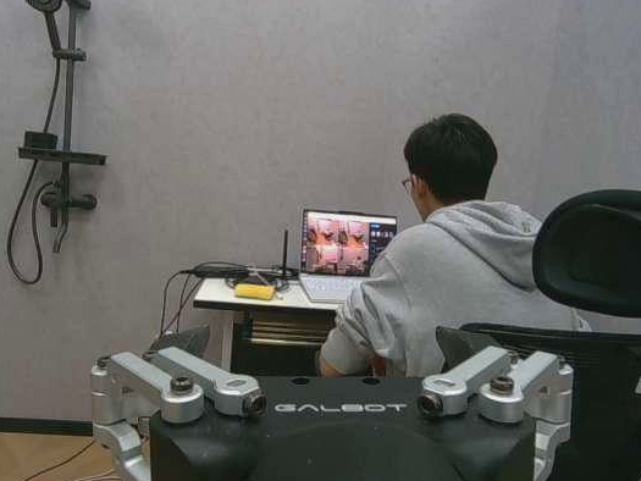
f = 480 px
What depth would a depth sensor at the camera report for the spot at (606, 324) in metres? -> 1.43 m
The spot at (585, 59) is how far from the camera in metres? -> 1.67 m
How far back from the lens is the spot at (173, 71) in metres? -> 1.72 m
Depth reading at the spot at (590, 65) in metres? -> 1.64 m
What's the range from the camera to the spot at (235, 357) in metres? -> 1.63 m
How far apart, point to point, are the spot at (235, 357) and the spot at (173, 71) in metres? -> 1.05 m
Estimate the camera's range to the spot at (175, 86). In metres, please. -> 1.73 m
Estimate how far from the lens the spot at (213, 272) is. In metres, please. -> 1.59 m
